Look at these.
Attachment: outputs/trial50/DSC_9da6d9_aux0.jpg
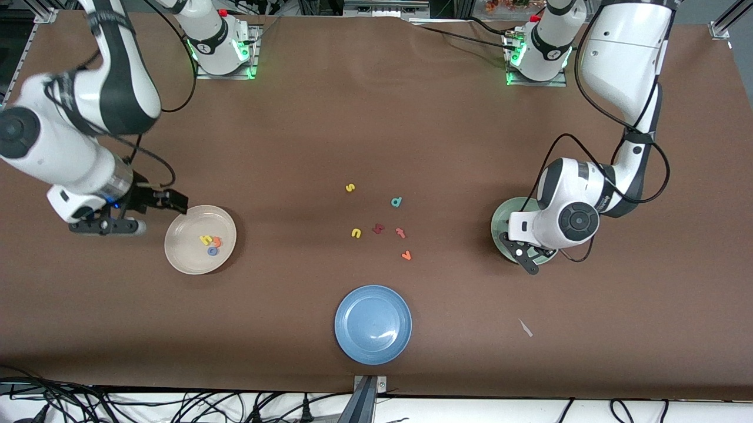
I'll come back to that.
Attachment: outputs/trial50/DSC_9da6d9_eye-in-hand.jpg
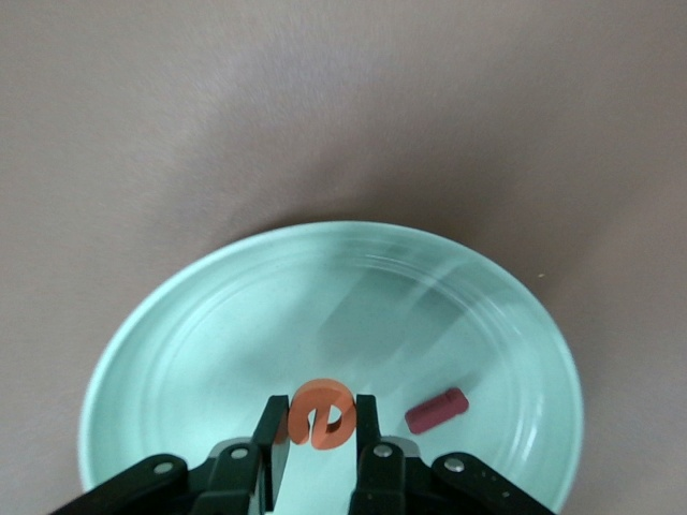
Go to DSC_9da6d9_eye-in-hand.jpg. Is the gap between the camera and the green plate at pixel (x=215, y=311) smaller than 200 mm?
Yes
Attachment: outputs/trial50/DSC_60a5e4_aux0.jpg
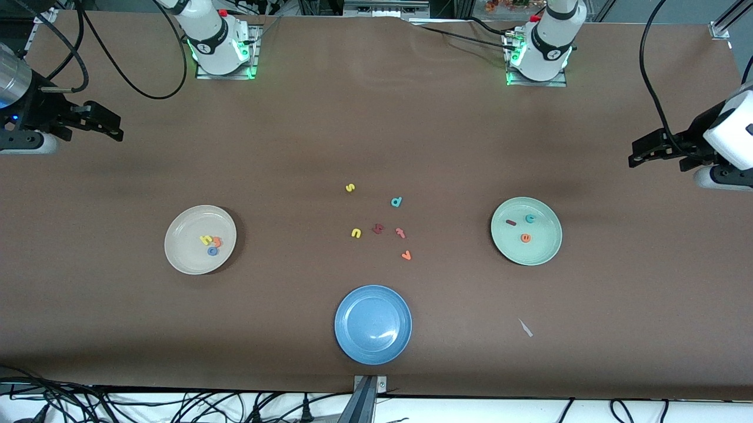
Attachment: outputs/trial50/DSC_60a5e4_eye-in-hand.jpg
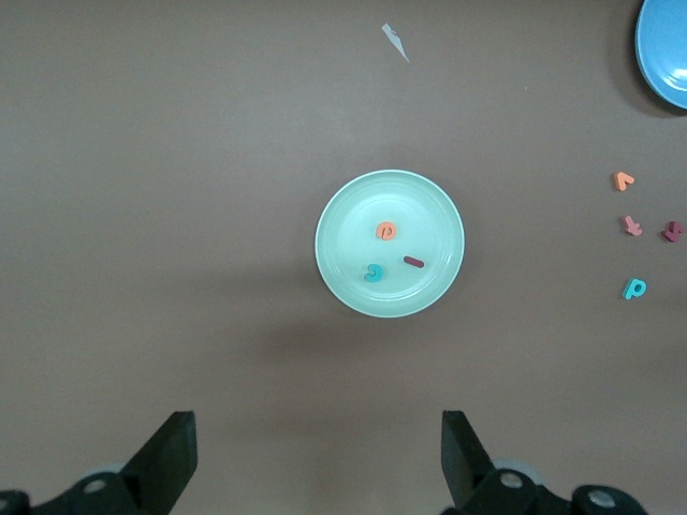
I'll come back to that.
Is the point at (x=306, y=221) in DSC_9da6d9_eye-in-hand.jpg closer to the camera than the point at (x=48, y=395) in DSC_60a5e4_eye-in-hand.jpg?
Yes
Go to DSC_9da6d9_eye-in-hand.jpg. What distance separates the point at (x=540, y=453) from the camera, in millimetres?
180
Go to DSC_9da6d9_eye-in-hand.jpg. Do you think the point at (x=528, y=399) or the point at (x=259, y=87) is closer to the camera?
point at (x=259, y=87)
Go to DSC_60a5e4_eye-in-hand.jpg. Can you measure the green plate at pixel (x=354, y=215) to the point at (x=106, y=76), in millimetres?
356
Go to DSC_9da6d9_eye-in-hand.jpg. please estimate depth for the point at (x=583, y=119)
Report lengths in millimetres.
163
